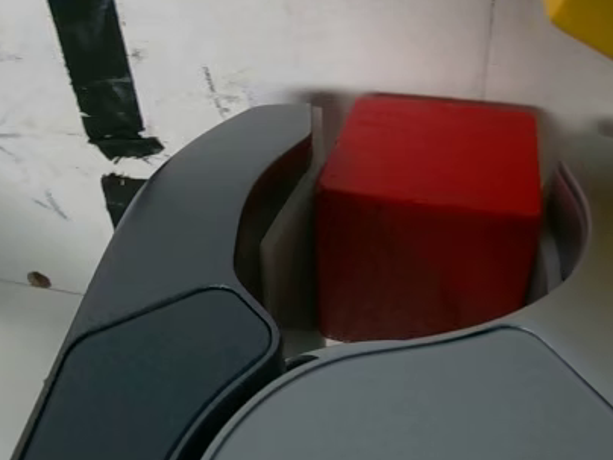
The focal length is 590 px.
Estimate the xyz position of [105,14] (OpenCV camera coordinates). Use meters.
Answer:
(-0.051, -0.055, 0.146)

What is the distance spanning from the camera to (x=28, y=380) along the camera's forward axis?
26.4 centimetres

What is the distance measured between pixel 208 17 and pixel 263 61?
0.055 ft

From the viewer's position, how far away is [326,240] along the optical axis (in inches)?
4.47

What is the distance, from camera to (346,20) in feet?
0.434

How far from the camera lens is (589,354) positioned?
0.207 ft

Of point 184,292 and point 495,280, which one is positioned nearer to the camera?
point 184,292

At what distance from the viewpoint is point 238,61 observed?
14.5cm

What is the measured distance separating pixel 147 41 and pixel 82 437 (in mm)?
112

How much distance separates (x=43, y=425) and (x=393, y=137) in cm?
8.4

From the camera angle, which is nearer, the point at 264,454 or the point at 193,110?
the point at 264,454

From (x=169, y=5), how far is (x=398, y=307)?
90 mm

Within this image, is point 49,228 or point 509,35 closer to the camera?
point 509,35

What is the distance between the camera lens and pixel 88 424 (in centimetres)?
6.4

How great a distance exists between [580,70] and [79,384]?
0.116 metres

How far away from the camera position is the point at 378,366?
6.4 cm

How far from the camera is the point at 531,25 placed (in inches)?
4.84

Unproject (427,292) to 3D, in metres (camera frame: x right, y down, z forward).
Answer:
(0.023, 0.012, 0.114)

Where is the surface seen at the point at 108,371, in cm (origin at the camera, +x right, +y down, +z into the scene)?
(-2.3, 1.6, 6.9)

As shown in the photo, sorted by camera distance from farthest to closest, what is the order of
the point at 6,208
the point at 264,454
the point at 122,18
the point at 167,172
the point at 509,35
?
the point at 6,208, the point at 122,18, the point at 509,35, the point at 167,172, the point at 264,454

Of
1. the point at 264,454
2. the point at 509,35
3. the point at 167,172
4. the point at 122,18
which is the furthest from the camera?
the point at 122,18

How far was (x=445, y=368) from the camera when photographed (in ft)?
0.206
